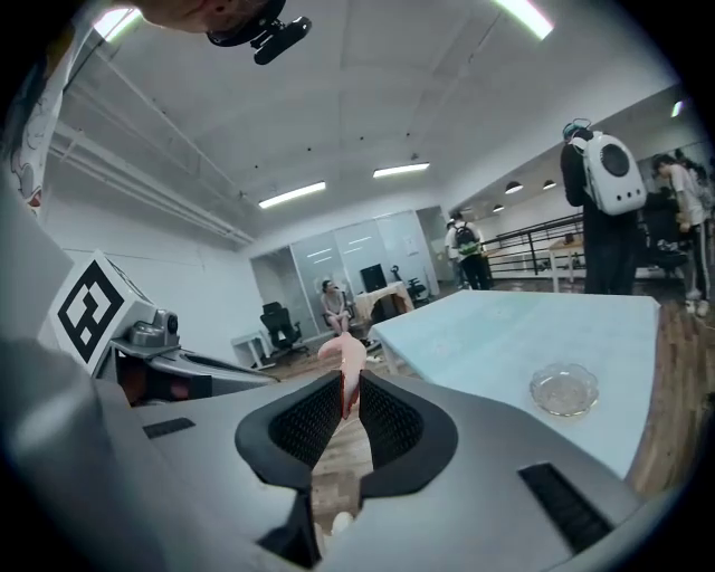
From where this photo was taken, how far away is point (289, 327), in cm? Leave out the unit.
282.6
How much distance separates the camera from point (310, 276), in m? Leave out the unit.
3.914
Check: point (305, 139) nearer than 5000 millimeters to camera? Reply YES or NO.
YES.
